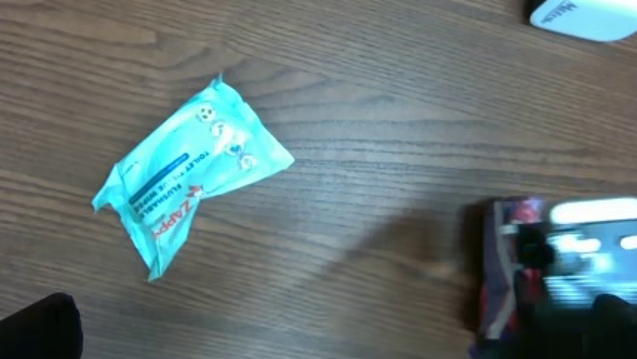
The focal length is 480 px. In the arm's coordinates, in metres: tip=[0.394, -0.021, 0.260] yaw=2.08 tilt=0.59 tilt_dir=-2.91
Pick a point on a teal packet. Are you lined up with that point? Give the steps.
Teal packet: at (211, 150)
Spot straight below the gripper: (255, 232)
Offset right in the picture ≈ -0.032 m
Offset up in the picture ≈ 0.057 m
Picture right, in the arm's axes = (cos(yaw), sin(yaw)) = (cos(2.08), sin(2.08)) = (-0.487, 0.873)
Picture up, in the arm's axes = (-sin(yaw), cos(yaw)) = (-0.873, -0.487)
Move = offset right · picture right + offset up · picture up = -0.032 · (-0.487, 0.873) + 0.057 · (-0.873, -0.487) = (-0.034, -0.056) m
Target = tip + move = (0.394, -0.021) + (-0.034, -0.056) = (0.360, -0.077) m
Distance to move = √((-0.034)² + (-0.056)²) = 0.066 m
Lined up (within 0.02 m)? 0.066 ≥ 0.02, so no
